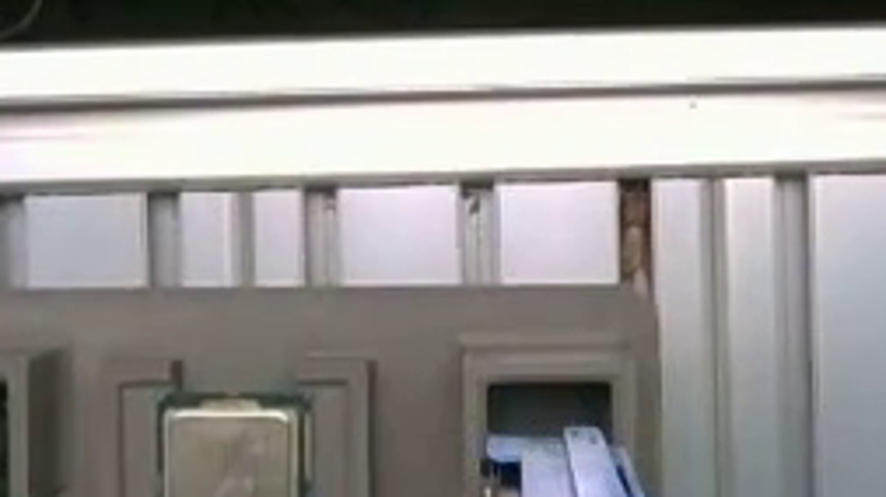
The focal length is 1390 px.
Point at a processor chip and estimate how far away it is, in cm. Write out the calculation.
Pixel: (232, 463)
Opposite edges: (162, 472), (302, 472)
Size in the image = 302 - 162 = 140 px
Physical size ≈ 3.4 cm
Depth = focal length × physical size / size in the image = 1390 × 3.4 / 140 = 33.8 cm
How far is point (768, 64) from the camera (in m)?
0.352
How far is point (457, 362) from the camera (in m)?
0.344
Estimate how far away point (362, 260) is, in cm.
35.1
